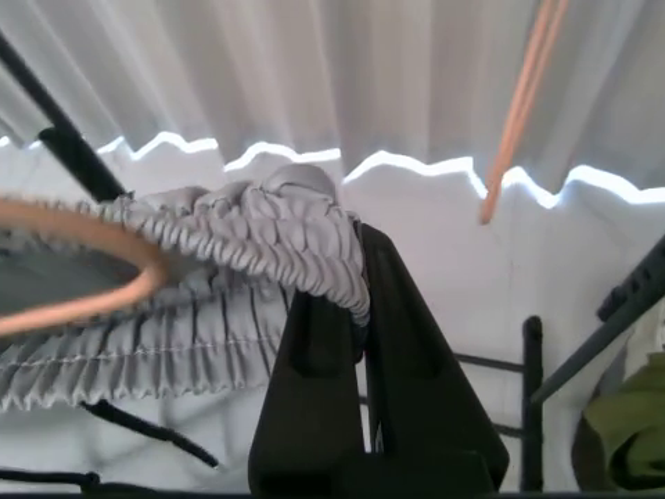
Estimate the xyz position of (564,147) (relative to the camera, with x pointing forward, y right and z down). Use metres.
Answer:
(1.136, 0.573, -0.253)

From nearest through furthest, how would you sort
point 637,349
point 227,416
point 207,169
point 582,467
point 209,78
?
1. point 637,349
2. point 582,467
3. point 227,416
4. point 209,78
5. point 207,169

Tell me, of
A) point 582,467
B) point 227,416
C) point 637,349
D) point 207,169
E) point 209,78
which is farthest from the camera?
point 207,169

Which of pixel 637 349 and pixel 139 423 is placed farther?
pixel 139 423

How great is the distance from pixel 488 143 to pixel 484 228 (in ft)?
0.735

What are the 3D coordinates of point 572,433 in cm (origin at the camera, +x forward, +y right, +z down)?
(96.3, 50.5, 38.7)

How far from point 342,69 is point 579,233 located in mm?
743

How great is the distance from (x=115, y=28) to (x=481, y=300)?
3.980 ft

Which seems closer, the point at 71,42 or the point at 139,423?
the point at 139,423

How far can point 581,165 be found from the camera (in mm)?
1198

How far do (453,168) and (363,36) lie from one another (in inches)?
18.59

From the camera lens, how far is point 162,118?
4.885ft

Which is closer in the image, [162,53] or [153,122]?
[162,53]

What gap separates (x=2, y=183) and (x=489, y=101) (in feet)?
5.586

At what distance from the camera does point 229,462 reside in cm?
101.1

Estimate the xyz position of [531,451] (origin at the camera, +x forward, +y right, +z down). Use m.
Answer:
(0.943, 0.410, 0.418)

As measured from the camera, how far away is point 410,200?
1.309 metres

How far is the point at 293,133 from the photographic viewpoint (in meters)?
1.392

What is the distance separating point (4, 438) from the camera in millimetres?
1091

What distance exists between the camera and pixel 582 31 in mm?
914

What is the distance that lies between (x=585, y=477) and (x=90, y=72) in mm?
1634

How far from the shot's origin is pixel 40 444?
3.530 ft

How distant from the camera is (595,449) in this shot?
836 millimetres
